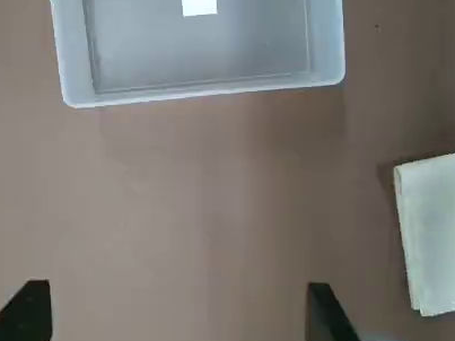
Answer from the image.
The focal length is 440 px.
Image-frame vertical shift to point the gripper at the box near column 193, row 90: up
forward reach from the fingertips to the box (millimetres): 396
